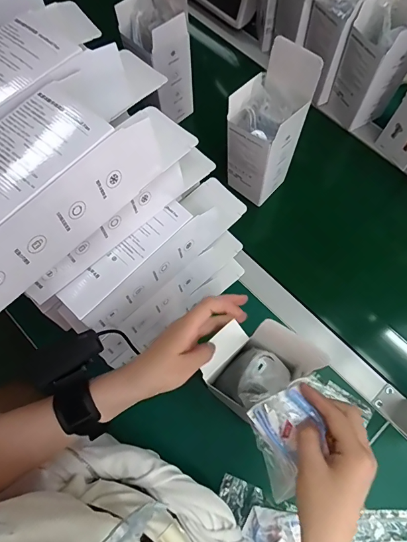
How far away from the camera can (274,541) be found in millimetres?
484

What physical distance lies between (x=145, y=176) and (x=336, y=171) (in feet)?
1.765

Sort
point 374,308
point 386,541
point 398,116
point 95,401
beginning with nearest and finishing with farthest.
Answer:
point 95,401 < point 386,541 < point 398,116 < point 374,308

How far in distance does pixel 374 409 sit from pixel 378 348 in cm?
65.8

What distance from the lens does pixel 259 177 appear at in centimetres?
58.3

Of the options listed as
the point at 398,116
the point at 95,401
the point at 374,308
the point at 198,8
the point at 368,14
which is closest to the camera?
the point at 95,401

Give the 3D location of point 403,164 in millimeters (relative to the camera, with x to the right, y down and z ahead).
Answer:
(339, -181, 644)

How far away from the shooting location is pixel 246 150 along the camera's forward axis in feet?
1.806

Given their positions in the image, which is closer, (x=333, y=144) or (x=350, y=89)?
(x=350, y=89)

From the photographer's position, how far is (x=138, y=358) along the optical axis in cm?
36.8

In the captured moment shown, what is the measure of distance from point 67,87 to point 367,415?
0.534 meters

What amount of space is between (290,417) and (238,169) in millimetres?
391

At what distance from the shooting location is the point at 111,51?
1.073 feet

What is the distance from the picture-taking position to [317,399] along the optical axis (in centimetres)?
33.6

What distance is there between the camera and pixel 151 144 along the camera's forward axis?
1.045ft

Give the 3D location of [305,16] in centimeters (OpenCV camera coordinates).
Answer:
(16.3, -41.0, 60.9)

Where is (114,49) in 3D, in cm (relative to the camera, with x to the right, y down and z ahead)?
(-7.7, -19.2, 32.8)

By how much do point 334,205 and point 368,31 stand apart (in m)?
0.309

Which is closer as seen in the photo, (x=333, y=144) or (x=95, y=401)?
(x=95, y=401)

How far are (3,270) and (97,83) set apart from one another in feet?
0.585

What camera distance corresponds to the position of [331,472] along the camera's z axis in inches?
11.66

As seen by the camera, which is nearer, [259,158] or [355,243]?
[259,158]

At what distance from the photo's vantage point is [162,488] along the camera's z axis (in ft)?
1.362
